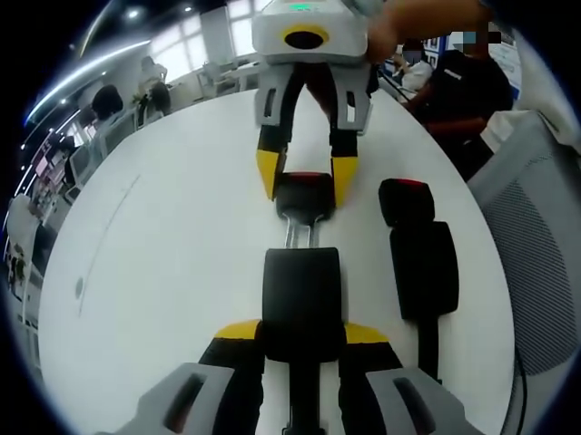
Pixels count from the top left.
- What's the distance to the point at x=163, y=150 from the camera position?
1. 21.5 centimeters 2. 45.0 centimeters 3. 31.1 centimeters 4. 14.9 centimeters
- 3.
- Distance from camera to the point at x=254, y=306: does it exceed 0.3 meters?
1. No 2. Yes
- 1.
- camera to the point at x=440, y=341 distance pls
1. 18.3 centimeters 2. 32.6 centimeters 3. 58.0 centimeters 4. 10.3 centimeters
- 4.
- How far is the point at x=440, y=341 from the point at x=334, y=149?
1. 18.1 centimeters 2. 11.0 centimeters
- 1.
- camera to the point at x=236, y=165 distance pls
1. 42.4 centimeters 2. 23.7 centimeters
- 2.
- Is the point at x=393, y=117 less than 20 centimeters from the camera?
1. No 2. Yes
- 1.
